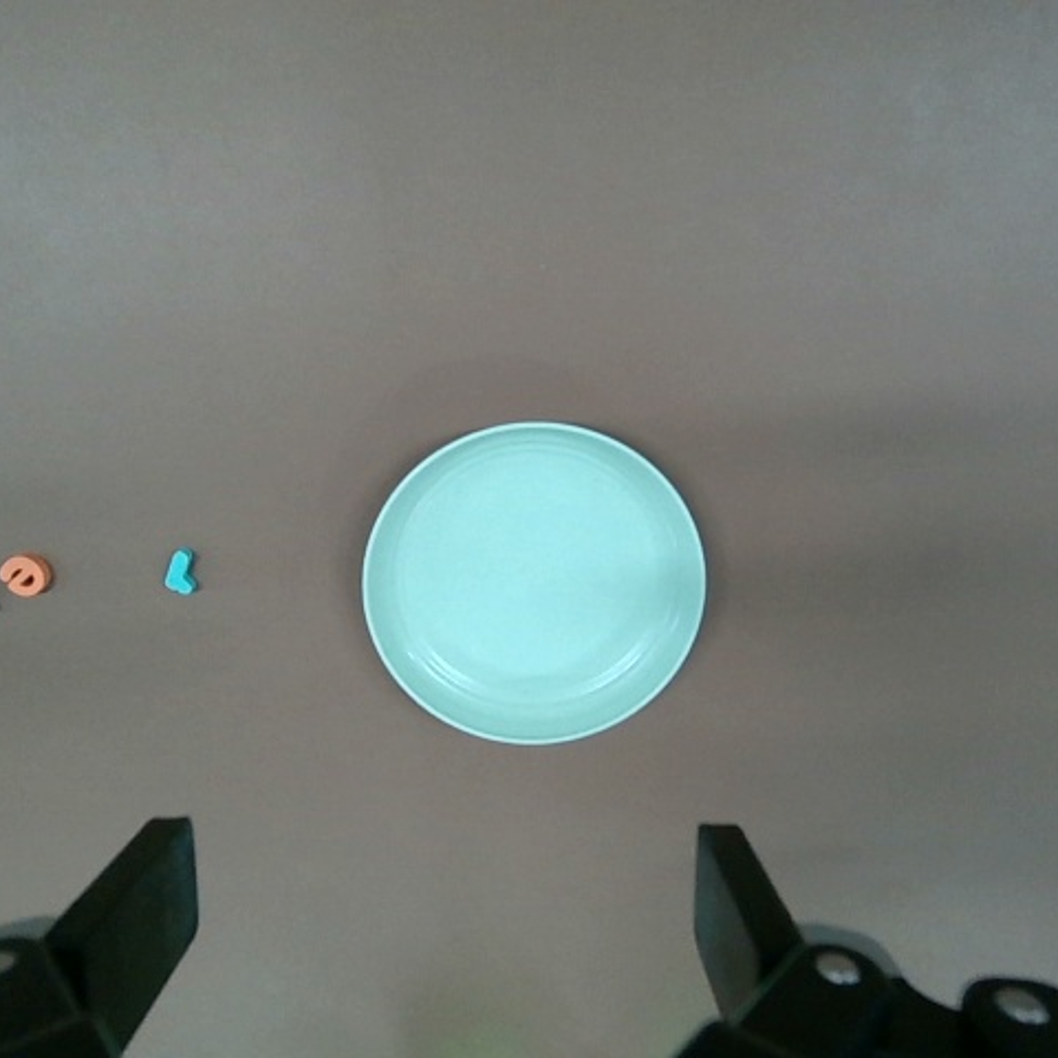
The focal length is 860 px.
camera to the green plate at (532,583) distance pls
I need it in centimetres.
The depth is 51.7cm.
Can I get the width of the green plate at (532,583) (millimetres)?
Maybe 199mm.
